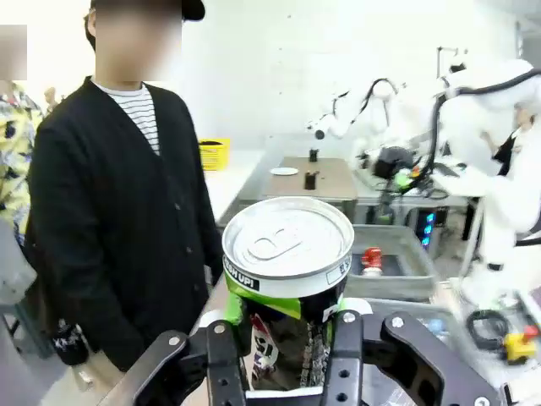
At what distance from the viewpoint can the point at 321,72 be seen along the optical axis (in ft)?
10.125

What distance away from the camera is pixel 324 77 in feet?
10.175

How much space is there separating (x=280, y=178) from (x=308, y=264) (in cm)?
210.1

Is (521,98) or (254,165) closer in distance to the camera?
(521,98)

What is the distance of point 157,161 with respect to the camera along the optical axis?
1.962 feet

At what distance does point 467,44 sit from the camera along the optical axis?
264.1 cm

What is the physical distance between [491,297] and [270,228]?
3.120 ft

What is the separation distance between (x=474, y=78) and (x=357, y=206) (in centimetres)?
135.9

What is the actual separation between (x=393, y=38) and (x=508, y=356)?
323.2 cm

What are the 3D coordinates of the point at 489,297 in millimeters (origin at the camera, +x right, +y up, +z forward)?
(667, -273, 739)

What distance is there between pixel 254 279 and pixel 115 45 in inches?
22.99

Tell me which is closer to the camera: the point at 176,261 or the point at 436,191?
the point at 176,261

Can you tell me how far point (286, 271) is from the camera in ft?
0.334

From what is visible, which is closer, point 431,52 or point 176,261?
point 176,261

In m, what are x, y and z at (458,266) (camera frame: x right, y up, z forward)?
(1.582, -0.498, 2.222)

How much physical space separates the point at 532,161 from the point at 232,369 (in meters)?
0.894

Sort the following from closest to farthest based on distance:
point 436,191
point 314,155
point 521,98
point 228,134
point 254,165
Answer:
point 521,98 < point 436,191 < point 254,165 < point 314,155 < point 228,134

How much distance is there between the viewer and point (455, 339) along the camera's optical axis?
1.505 feet

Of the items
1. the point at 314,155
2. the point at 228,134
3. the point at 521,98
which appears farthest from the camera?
the point at 228,134

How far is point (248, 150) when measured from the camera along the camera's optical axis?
2817 mm

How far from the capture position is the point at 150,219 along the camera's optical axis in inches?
23.04

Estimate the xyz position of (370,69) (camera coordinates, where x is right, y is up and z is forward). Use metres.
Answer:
(1.082, 1.493, 2.981)

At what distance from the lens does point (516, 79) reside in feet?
1.693
